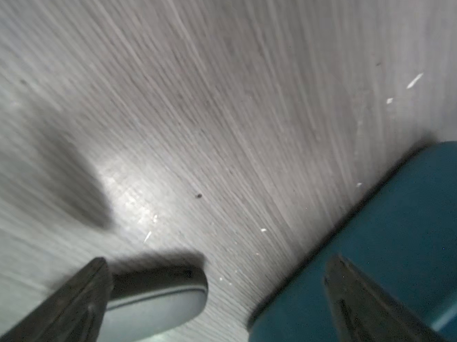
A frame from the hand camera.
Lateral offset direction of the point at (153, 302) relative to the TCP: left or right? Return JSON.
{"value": "left"}
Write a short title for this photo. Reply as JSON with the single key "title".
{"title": "Teal and Grey Objects on a Streaked Grey Surface"}
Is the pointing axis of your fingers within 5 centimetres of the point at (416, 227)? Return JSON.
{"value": false}
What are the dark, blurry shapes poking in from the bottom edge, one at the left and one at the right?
Gripper fingers
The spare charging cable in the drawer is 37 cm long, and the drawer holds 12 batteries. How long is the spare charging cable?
37 cm
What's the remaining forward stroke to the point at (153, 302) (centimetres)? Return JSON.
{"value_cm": 0.6}
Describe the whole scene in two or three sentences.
The camera looks down at a grey, streaked surface with a bright reflection on the left and a few small specks scattered over it. A large teal object with a rounded corner fills the lower right, and a smaller grey object with rounded corners and a dark upper part sits at the lower left. Dark gripper fingers poke in at the bottom edge.
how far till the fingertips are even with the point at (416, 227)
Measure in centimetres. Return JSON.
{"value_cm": 3.8}
